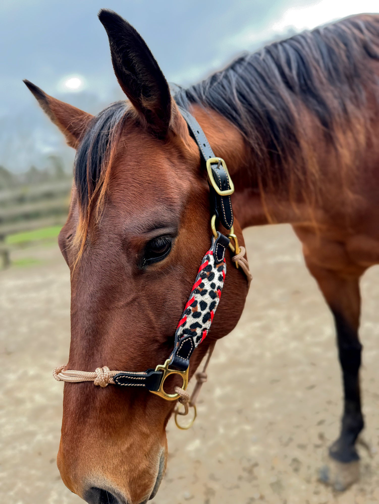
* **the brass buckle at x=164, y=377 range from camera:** 855 mm
